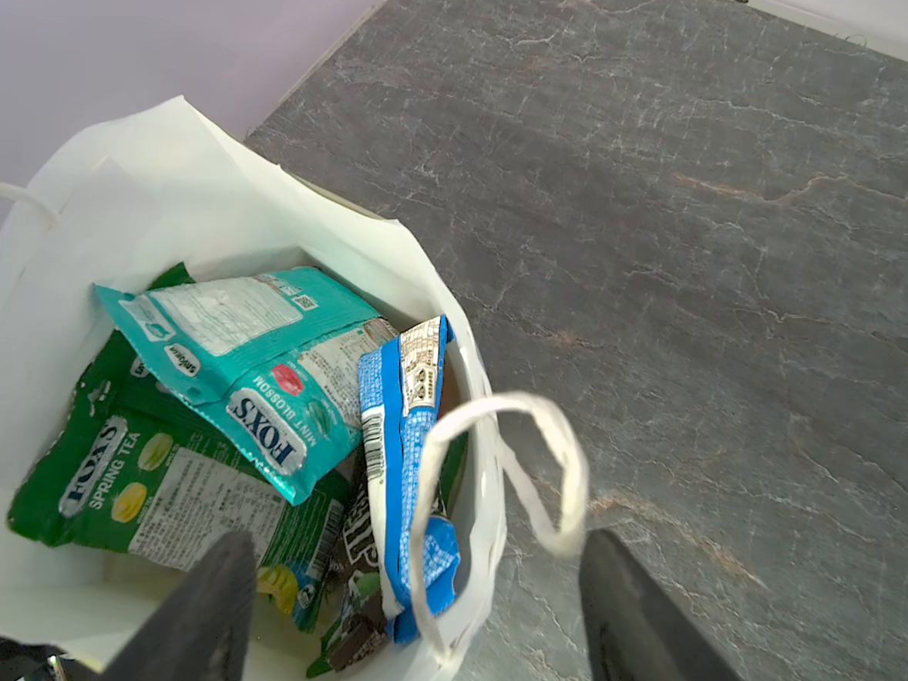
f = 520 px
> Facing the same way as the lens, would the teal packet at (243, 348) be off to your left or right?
Left.
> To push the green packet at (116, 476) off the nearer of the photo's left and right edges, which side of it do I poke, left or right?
Right.
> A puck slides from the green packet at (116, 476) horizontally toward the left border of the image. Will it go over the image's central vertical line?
No.
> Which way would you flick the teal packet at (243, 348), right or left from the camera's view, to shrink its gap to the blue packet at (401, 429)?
Right.
